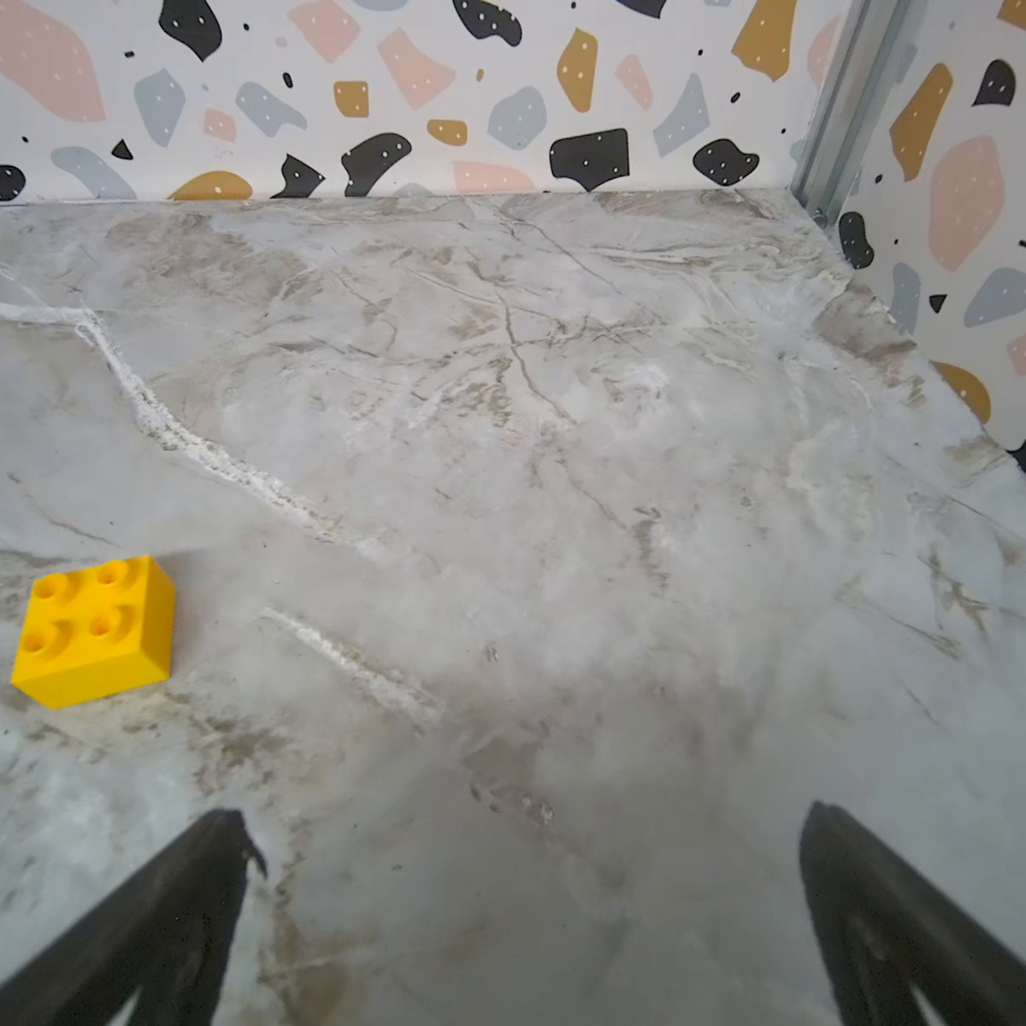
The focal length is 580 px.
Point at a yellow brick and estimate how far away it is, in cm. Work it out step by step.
Position in the image: (92, 650)
Edges: (79, 571), (106, 695)
Apparent span = sqrt((106 - 79)^2 + (695 - 571)^2) = 127 px
Physical span ≈ 3.5 cm
Depth = focal length * physical span / apparent span = 580 * 3.5 / 127 = 16.0 cm
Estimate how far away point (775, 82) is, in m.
0.386
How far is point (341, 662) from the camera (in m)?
0.179
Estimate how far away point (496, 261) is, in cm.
32.3
